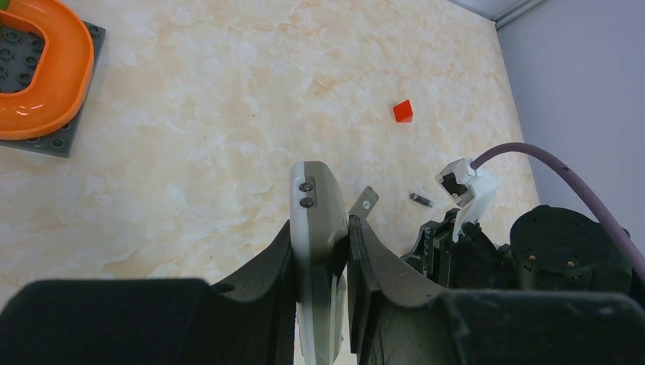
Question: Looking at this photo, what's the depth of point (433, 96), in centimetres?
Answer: 58.7 cm

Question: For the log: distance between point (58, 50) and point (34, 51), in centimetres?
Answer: 2.3 cm

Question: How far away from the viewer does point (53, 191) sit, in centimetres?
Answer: 26.6 cm

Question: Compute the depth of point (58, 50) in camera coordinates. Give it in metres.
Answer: 0.266 m

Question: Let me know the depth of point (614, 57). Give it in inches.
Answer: 25.7 in

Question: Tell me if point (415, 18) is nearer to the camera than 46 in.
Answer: yep

